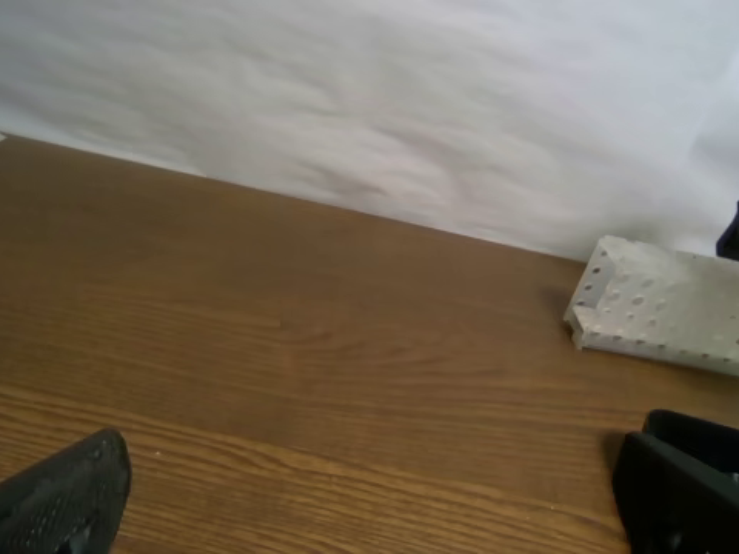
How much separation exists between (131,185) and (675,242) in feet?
2.168

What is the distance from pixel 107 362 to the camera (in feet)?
1.109

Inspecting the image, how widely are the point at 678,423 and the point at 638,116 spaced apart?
36.2cm

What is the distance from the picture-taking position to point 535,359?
43.7cm

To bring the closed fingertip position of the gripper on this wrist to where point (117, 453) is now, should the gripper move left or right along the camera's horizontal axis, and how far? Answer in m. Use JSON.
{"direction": "left", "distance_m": 0.048}

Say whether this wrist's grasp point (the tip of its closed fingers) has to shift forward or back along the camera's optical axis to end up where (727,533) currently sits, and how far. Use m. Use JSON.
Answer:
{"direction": "back", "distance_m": 0.031}

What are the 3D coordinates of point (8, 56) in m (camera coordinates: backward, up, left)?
(-0.599, 0.268, 0.438)

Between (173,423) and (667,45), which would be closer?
(173,423)

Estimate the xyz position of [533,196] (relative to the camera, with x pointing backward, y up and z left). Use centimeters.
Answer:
(-60.5, 9.8, -19.9)

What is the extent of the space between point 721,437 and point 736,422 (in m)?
0.100

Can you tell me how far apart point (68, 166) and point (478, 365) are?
0.524 m

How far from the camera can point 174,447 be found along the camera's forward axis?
291 millimetres

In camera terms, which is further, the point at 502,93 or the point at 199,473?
the point at 502,93

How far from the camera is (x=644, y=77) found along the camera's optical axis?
53.2 centimetres

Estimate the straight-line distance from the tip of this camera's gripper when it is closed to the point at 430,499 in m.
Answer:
0.222

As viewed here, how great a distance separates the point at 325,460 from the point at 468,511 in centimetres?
8.9

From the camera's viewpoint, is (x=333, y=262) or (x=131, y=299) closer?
(x=131, y=299)

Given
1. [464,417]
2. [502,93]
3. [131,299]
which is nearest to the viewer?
[464,417]

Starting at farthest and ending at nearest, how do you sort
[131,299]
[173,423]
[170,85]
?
[170,85]
[131,299]
[173,423]

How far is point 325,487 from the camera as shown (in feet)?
0.944

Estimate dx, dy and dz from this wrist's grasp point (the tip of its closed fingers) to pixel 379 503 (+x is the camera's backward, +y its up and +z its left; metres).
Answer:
(-0.188, -0.094, -0.006)

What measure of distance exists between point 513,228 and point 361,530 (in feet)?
1.477

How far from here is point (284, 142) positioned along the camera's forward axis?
0.608 metres

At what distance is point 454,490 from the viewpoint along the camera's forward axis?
303mm

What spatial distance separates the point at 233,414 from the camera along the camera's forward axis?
32.0cm

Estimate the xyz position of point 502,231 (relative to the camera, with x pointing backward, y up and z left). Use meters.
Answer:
(-0.632, 0.058, -0.169)

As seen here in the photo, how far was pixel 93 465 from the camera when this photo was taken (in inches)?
3.42
